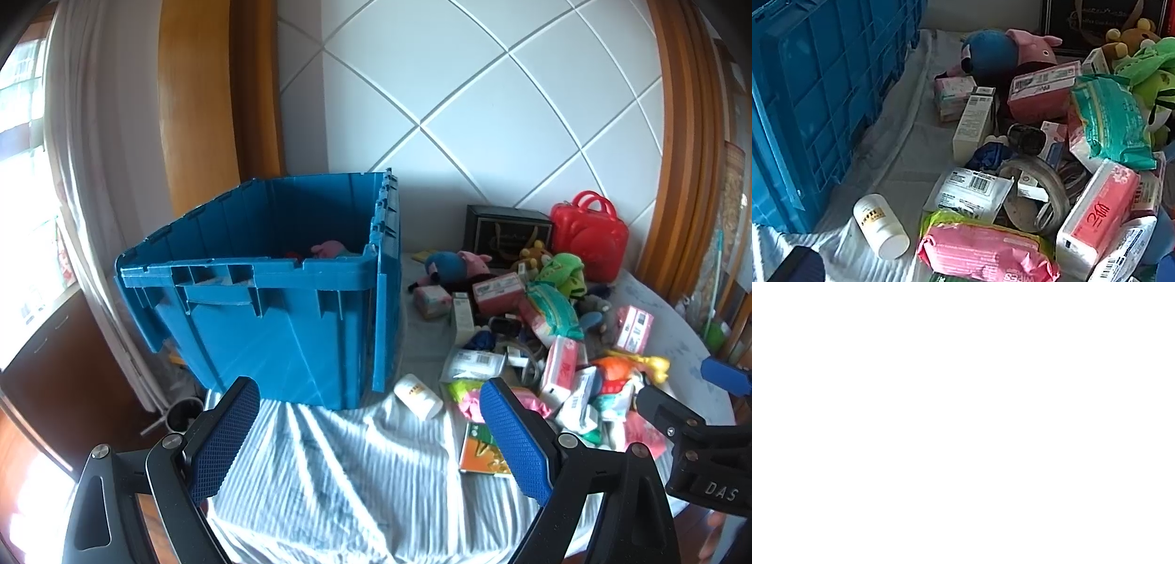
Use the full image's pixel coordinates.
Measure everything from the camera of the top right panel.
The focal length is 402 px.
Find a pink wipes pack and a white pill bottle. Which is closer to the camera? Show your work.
Pink wipes pack: pixel (988, 250), depth ~ 39.1 cm
White pill bottle: pixel (882, 227), depth ~ 45.1 cm
Compare the depths: 39.1 < 45.1
Closer: pink wipes pack
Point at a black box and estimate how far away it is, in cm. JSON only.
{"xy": [1102, 8], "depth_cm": 79.7}
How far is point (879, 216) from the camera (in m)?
0.46
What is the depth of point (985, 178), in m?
0.49
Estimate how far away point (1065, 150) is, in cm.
52.7
